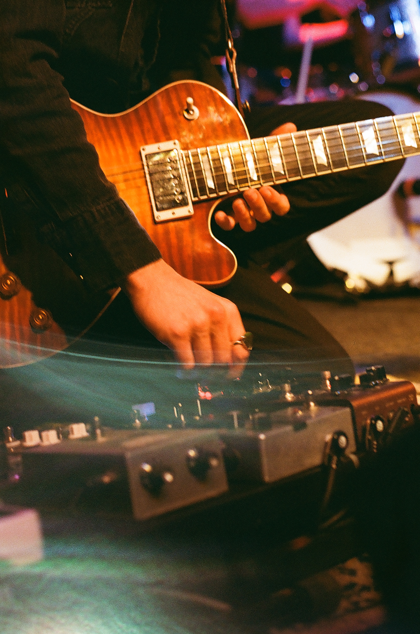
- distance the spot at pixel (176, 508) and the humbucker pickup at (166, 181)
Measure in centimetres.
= 40.2
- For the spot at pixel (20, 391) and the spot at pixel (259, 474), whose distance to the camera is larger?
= spot at pixel (20, 391)
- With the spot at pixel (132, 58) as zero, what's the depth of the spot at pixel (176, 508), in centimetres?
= -29.0
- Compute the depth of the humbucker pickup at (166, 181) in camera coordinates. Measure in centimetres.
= 84.2
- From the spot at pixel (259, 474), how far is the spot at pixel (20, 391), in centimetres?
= 37.3
